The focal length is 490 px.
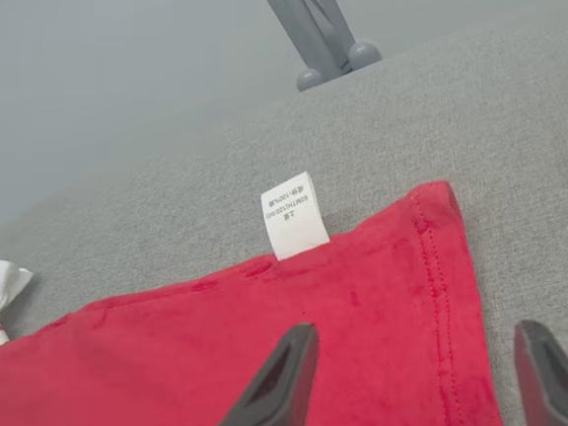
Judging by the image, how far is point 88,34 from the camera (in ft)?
2.162

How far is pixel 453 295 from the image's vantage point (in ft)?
0.524

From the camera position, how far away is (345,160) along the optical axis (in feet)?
0.857

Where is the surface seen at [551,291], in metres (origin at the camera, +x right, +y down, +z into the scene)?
(0.087, 0.025, 0.144)

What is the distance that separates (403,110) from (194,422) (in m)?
0.183

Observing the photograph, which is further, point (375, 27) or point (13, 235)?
point (375, 27)

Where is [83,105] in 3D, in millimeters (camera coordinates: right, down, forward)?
(-257, -141, 735)

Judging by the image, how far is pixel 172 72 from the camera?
0.685 meters

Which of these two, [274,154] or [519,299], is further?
[274,154]

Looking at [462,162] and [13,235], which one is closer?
[462,162]

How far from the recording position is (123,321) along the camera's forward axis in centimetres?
25.0

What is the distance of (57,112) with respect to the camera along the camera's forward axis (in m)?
0.750

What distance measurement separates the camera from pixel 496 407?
0.129 meters

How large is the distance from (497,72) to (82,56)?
0.572m

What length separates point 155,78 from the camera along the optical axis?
694mm

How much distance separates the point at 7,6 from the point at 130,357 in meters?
0.556

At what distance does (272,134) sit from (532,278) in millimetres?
215

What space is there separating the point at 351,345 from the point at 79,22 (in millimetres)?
602

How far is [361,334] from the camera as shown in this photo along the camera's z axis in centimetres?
17.3

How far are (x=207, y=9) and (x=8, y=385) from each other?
1.558ft

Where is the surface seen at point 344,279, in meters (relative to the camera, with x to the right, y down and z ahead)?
(0.024, 0.026, 0.193)

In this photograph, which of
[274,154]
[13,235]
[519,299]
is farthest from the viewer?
[13,235]

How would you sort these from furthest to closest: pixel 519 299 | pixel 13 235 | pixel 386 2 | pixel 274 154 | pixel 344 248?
pixel 386 2 → pixel 13 235 → pixel 274 154 → pixel 344 248 → pixel 519 299
